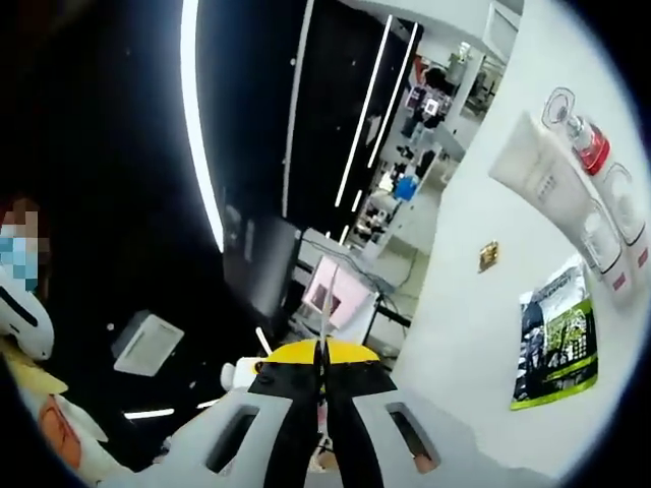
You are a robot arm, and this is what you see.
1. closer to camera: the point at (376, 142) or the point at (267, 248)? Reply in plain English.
The point at (267, 248) is nearer the lens.
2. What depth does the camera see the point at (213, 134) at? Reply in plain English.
Roughly 6.2 feet from the viewpoint.
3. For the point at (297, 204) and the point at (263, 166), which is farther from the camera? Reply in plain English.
The more distant is the point at (297, 204).
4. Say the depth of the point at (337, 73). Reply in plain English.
Roughly 9.2 feet.
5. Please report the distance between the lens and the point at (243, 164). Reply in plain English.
8.3 feet from the camera.
